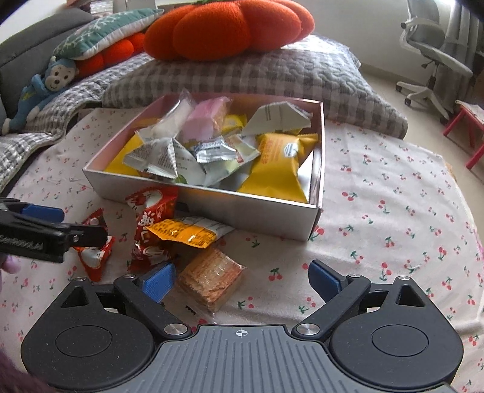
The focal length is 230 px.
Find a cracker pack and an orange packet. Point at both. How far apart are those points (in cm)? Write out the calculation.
Cracker pack: at (211, 277), depth ≈ 15.4 cm
Orange packet: at (184, 231), depth ≈ 16.2 cm
Gap in the image plane ≈ 3.8 cm
Depth gap = 16.2 - 15.4 = 0.8 cm
Straight-line distance = √(gap in the image plane² + depth gap²) = √(3.8² + 0.8²) = 3.9 cm
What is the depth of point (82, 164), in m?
0.298
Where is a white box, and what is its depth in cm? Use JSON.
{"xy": [242, 209], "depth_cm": 17.9}
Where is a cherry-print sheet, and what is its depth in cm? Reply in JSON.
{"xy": [378, 187], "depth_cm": 23.1}
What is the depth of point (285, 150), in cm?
20.0
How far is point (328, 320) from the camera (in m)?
0.060
